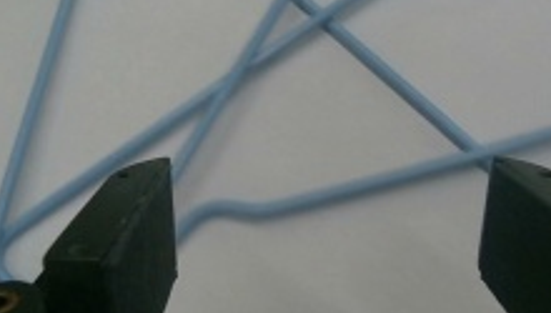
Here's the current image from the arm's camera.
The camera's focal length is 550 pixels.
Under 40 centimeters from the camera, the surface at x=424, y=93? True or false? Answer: True.
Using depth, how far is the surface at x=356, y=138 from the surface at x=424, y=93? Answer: Somewhere around 3.2 centimeters.
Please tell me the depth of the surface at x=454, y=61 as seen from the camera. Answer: I'd say 20.7 centimeters.
